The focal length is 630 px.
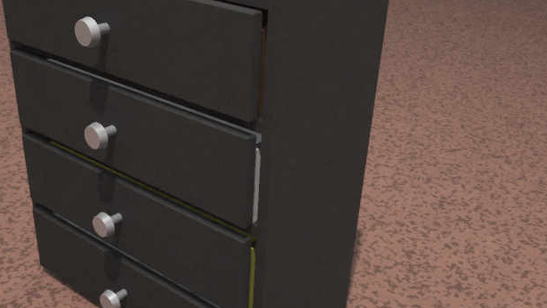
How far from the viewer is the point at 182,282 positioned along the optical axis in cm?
66.2

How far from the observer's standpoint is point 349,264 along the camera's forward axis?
30.07 inches

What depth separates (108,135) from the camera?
0.639 metres

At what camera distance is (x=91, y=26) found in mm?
575

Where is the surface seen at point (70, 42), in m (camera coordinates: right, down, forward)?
(-0.208, -0.115, 0.644)

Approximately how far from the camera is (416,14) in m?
2.375

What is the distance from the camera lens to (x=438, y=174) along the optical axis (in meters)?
1.200

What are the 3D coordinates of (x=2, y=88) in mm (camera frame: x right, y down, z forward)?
(-646, -156, 1483)

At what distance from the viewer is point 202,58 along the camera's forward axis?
1.768 feet

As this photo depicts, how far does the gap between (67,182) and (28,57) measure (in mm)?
150

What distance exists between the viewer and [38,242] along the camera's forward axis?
83.2cm

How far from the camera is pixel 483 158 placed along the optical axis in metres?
1.275

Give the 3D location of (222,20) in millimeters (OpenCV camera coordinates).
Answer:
(-41, -108, 512)

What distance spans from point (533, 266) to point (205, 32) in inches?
26.16
